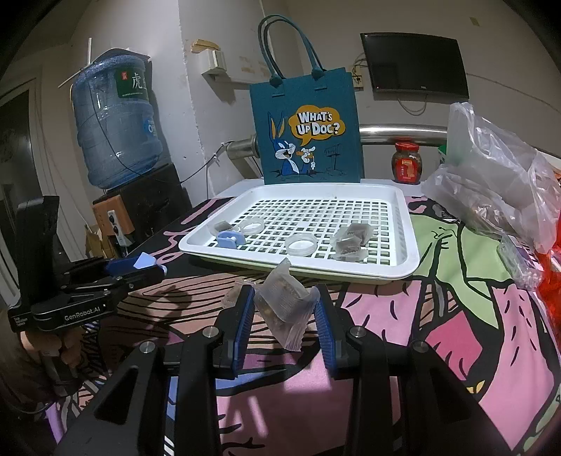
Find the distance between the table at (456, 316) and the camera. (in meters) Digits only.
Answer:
0.145
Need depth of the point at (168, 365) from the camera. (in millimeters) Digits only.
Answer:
61
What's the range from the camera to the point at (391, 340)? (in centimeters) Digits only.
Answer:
15.2
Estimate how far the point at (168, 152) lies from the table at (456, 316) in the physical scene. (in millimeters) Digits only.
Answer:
818
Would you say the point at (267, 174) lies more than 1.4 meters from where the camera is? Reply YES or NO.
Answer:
NO
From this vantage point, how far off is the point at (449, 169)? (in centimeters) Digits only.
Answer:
30.5
